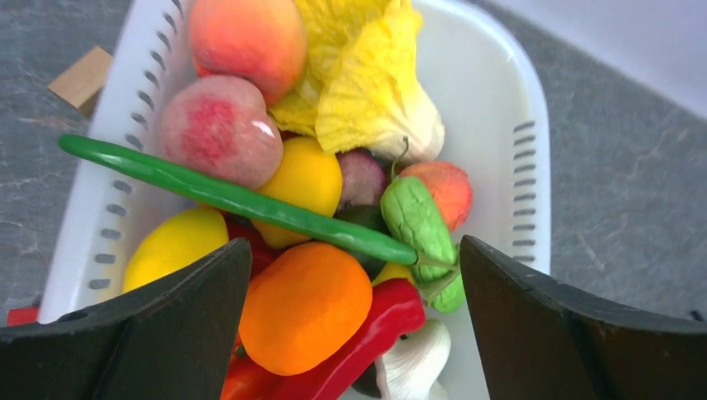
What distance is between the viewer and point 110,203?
17.1 cm

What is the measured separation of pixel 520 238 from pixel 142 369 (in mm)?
255

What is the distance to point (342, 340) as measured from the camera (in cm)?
20.3

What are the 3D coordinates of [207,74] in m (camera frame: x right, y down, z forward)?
(-0.094, -0.078, 0.221)

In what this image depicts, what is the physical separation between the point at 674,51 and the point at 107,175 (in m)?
0.761

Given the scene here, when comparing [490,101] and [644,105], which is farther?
[644,105]

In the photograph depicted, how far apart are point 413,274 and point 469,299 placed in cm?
13.1

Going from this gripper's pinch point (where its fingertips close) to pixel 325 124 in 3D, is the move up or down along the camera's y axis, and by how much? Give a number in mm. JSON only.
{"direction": "up", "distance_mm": 65}

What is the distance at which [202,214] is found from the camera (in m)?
0.204

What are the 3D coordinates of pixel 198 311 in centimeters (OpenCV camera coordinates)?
(-4.5, 3.1, 10.0)

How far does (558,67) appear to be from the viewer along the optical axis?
53.2 centimetres

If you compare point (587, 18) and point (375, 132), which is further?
point (587, 18)

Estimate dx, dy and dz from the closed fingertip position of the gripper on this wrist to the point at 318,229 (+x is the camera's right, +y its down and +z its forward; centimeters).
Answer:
(-2.3, -0.1, 6.8)

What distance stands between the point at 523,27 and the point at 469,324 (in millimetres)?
444

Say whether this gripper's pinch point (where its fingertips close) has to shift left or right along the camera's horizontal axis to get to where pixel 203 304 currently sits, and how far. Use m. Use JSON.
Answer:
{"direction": "left", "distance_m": 0.043}

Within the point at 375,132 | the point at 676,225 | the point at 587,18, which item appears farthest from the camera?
the point at 676,225

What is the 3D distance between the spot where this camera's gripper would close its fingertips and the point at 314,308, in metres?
0.069

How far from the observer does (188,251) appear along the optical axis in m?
0.190

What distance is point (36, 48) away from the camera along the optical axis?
0.290m

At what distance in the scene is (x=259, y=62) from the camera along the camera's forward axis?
21.1 centimetres

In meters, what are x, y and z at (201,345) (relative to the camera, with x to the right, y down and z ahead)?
(-0.045, 0.041, 0.101)

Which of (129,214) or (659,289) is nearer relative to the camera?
(129,214)

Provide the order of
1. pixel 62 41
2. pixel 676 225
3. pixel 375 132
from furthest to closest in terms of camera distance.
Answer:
pixel 676 225
pixel 62 41
pixel 375 132

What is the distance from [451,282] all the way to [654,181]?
0.526 meters

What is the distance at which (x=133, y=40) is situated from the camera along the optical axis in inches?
7.15

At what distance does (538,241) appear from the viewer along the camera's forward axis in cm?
26.2

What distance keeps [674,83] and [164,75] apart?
79.2 centimetres
